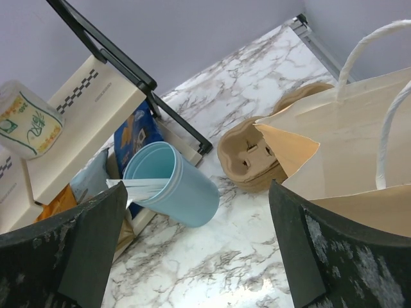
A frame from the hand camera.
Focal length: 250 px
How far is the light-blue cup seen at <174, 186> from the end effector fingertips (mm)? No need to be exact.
236 mm

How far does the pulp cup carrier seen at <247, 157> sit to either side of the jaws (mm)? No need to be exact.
79 mm to the right

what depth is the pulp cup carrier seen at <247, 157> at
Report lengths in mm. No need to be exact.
445 mm

